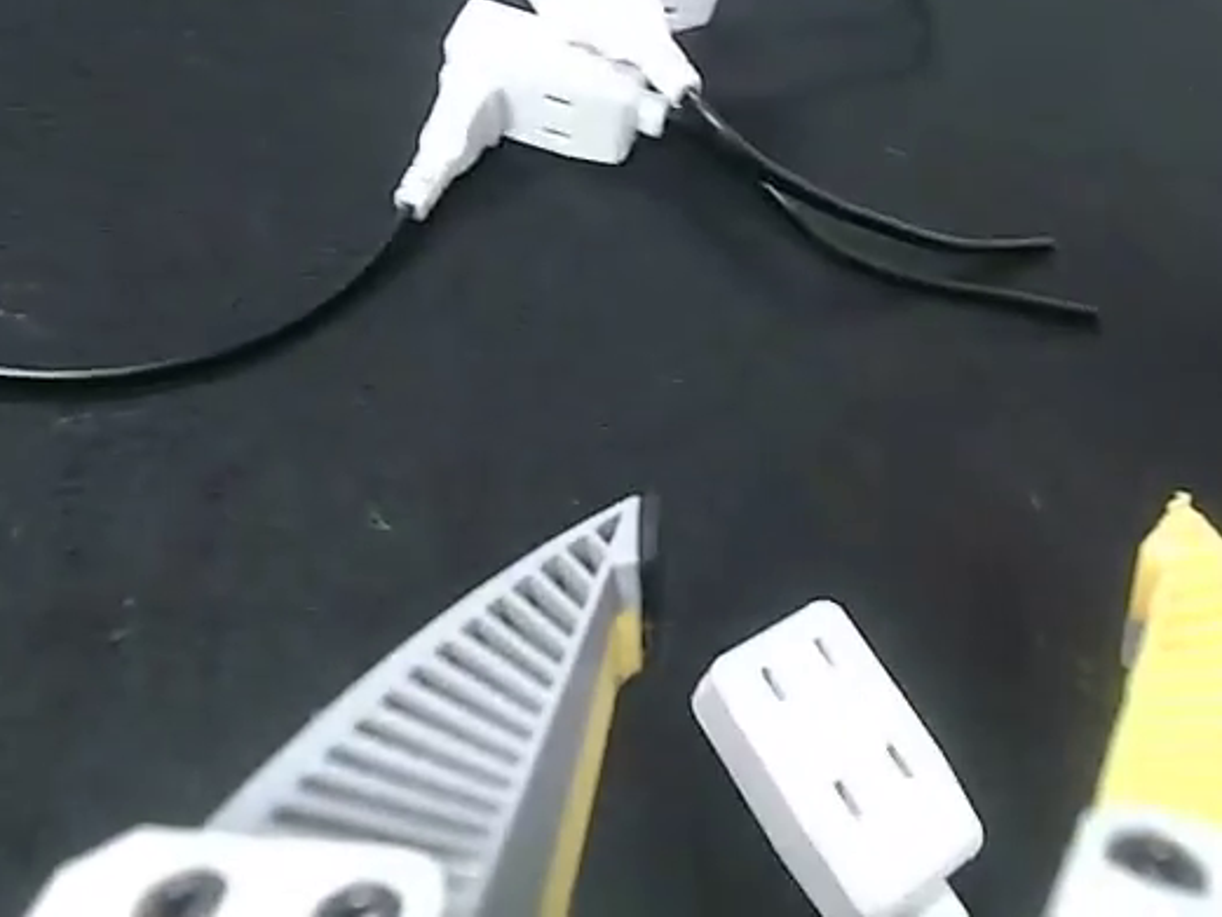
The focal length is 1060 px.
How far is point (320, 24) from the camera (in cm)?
29.8
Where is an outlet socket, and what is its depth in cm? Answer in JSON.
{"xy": [836, 754], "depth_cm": 18.1}
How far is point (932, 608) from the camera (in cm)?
22.8
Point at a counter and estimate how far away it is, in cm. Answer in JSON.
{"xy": [263, 120], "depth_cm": 27.2}
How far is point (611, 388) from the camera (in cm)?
24.5
